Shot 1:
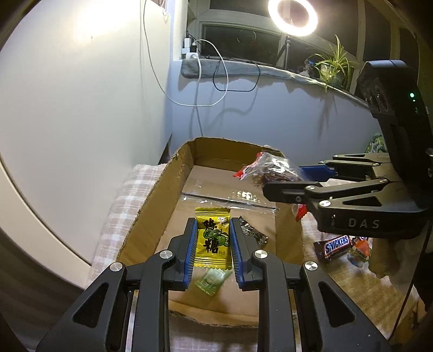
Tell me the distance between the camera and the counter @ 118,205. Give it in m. 0.244 m
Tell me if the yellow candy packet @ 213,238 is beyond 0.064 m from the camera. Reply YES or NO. YES
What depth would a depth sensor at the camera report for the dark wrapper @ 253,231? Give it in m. 0.210 m
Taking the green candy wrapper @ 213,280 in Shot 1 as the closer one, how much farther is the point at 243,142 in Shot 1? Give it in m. 0.118 m
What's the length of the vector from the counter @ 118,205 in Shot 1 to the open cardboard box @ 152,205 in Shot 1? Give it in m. 0.104 m
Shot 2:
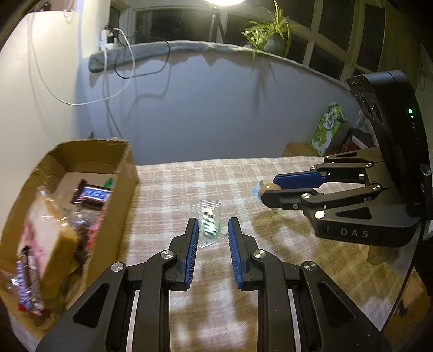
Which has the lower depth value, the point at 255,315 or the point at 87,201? the point at 255,315
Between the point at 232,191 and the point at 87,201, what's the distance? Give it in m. 0.203 m
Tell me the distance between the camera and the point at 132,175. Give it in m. 0.204 m
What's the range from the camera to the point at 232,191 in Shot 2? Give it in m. 0.243 m
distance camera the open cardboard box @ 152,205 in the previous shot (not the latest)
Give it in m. 0.185 m
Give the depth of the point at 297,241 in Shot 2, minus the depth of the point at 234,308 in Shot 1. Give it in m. 0.053 m
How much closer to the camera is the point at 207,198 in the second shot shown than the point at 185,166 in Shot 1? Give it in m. 0.054 m
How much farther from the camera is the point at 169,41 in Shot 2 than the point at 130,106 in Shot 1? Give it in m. 0.125 m
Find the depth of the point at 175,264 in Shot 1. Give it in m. 0.076 m
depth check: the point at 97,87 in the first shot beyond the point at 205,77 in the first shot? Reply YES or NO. NO
